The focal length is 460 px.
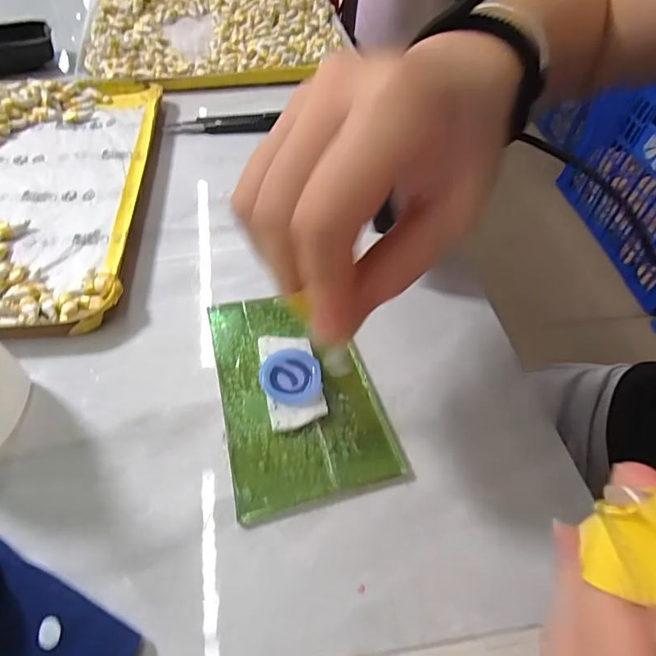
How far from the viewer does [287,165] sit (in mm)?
135

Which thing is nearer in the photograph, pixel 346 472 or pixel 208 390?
pixel 346 472

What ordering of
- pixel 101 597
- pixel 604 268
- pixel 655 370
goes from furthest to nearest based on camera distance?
pixel 604 268, pixel 655 370, pixel 101 597

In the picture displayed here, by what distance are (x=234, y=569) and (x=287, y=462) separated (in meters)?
0.04

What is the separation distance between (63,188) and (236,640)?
27.0 cm

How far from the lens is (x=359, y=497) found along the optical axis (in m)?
0.19

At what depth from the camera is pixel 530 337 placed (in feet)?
4.26

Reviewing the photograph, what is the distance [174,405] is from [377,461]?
3.59 inches

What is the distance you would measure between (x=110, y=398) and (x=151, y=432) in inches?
1.07

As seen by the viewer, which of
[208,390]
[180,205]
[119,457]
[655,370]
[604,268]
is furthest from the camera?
[604,268]

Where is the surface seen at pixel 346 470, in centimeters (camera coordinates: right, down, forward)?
(0.7, 5.7, 18.6)

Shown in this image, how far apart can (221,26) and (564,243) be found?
43.35 inches

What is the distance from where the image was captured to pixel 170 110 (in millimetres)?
352

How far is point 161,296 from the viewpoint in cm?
23.8

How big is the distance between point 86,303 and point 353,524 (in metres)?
0.16

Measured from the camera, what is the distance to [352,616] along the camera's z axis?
161 mm

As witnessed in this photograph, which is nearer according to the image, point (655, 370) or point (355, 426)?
point (355, 426)

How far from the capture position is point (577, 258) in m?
1.26

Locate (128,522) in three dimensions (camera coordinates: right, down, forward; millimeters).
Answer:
(-76, 74, 172)

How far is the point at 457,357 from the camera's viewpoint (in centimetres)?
22.9

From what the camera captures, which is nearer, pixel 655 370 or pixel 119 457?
pixel 119 457

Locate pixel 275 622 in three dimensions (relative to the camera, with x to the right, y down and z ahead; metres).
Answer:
(-0.018, 0.100, 0.158)

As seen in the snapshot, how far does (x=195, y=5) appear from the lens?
46.2 cm
